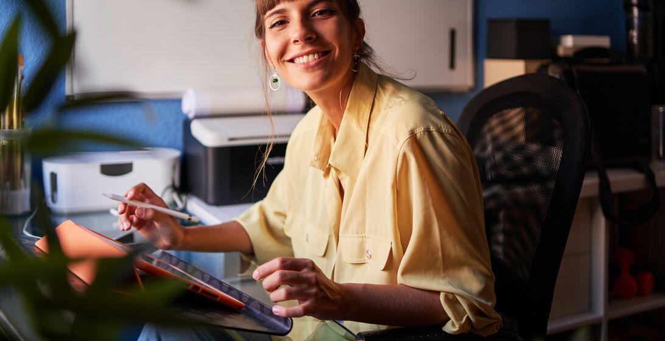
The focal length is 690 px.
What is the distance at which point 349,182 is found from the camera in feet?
3.83

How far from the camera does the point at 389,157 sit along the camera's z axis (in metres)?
1.05

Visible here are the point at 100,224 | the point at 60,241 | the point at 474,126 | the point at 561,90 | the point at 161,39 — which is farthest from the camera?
the point at 161,39

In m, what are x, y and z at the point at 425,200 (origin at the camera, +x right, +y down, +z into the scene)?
(0.13, 0.04, 0.99)

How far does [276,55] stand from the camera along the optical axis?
1236mm

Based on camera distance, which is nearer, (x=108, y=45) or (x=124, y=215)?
(x=124, y=215)

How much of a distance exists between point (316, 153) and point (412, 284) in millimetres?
379

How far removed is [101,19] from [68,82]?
1.60 metres

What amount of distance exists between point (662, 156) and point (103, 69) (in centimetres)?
192

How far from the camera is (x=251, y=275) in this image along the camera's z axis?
1.18m

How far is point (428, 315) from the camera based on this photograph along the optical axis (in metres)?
0.96

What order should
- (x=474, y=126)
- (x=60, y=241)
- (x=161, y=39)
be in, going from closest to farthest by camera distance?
1. (x=60, y=241)
2. (x=474, y=126)
3. (x=161, y=39)

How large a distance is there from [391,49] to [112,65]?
90 centimetres

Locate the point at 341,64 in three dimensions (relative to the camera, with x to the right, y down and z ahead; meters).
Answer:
(0.02, -0.18, 1.19)

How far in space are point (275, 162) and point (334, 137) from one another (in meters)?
0.60

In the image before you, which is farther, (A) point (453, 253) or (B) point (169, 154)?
(B) point (169, 154)

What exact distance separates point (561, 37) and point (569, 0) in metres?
0.22

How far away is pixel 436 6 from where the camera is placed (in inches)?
92.4

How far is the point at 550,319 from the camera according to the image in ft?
7.00

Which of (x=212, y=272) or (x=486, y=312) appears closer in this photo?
(x=486, y=312)

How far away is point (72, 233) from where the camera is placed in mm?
578

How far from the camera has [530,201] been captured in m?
1.10

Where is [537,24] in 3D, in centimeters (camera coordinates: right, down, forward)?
(70, -50, 235)
